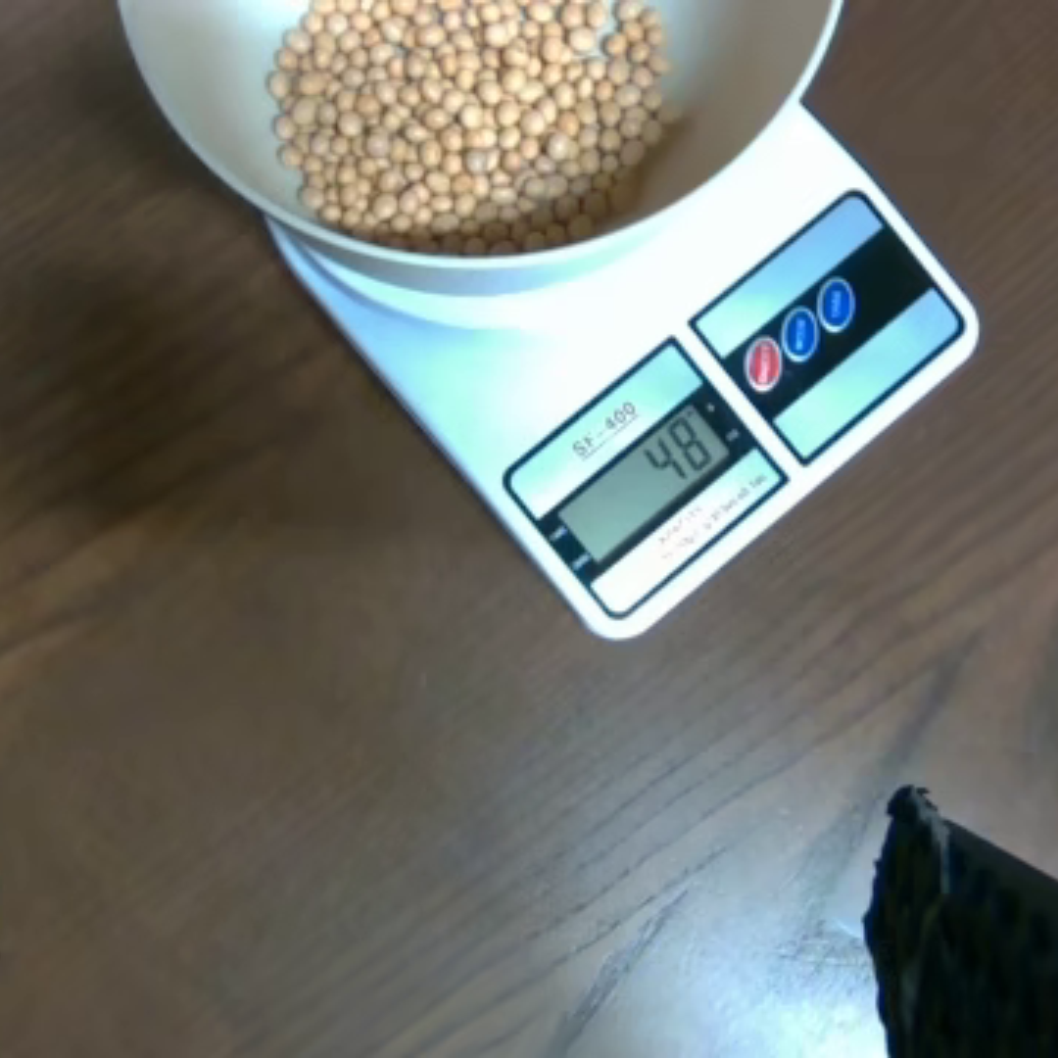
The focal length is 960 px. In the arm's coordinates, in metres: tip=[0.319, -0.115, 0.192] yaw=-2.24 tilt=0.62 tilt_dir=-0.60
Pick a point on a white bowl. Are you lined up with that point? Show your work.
White bowl: pixel (180, 48)
Spot straight below the gripper: (460, 743)
Gap right in the picture ≈ -0.070 m
Gap up in the picture ≈ 0.173 m
Picture right, in the arm's axes = (cos(yaw), sin(yaw)) = (cos(-2.24), sin(-2.24)) = (-0.620, -0.784)
Picture up, in the arm's axes = (-sin(yaw), cos(yaw)) = (0.784, -0.620)
Move = gap right × picture right + gap up × picture up = -0.070 × (-0.620, -0.784) + 0.173 × (0.784, -0.620) = (0.179, -0.052) m
Goal = tip + move = (0.319, -0.115) + (0.179, -0.052) = (0.498, -0.167) m
Distance to move = √(0.179² + (-0.052)²) = 0.186 m
Lined up (within 0.02 m)? 0.186 ≥ 0.02, so no
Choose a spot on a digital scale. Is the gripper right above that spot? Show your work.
Digital scale: pixel (645, 398)
Spot straight below the gripper: (460, 743)
Gap right in the picture ≈ 0.055 m
Gap up in the picture ≈ 0.103 m
Picture right, in the arm's axes = (cos(yaw), sin(yaw)) = (cos(-2.24), sin(-2.24)) = (-0.620, -0.784)
Picture up, in the arm's axes = (-sin(yaw), cos(yaw)) = (0.784, -0.620)
Move = gap right × picture right + gap up × picture up = 0.055 × (-0.620, -0.784) + 0.103 × (0.784, -0.620) = (0.047, -0.107) m
Goal = tip + move = (0.319, -0.115) + (0.047, -0.107) = (0.366, -0.222) m
Distance to move = √(0.047² + (-0.107)²) = 0.117 m
Lined up (within 0.02 m)? 0.117 ≥ 0.02, so no
